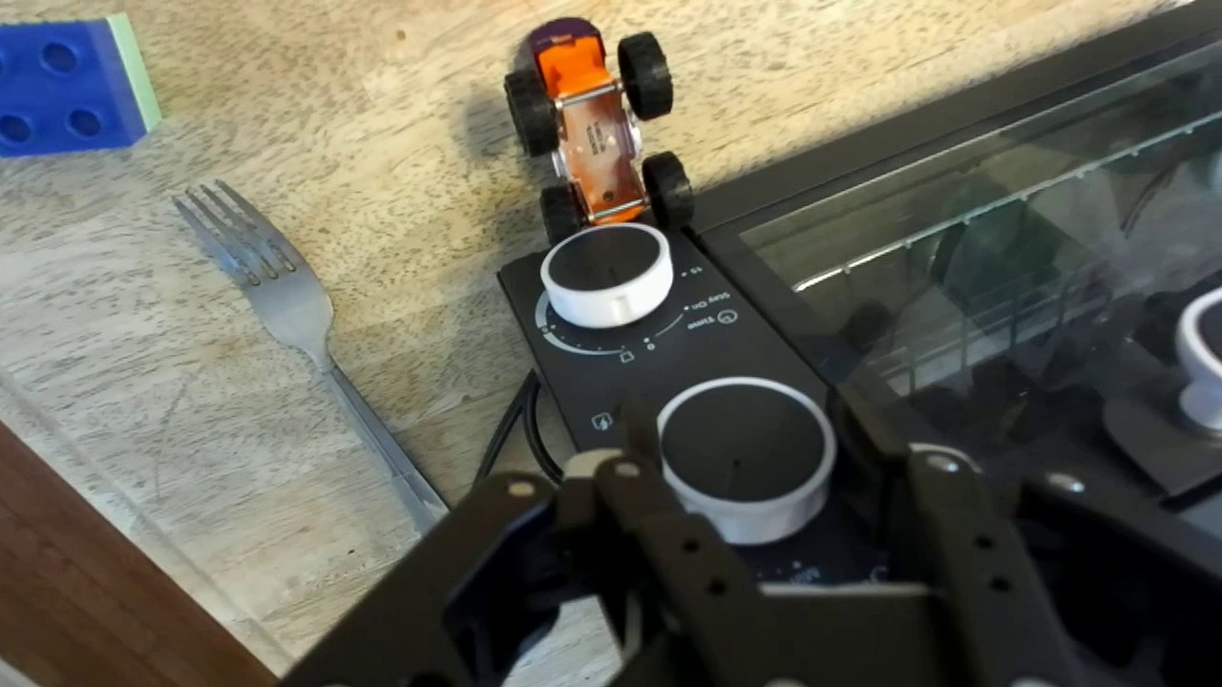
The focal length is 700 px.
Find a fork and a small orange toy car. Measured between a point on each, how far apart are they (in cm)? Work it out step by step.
Fork: pixel (261, 260), depth ≈ 25.7 cm
Small orange toy car: pixel (575, 122), depth ≈ 24.1 cm
Offset in the image plane ≈ 12.5 cm
Depth offset = 25.7 - 24.1 = 1.6 cm
Straight-line distance = sqrt(offset in the image plane^2 + depth offset^2) = sqrt(12.5^2 + 1.6^2) = 12.6 cm
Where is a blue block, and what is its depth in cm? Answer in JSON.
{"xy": [73, 93], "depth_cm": 18.5}
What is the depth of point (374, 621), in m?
0.088
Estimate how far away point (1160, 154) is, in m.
0.274
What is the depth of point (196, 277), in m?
0.257
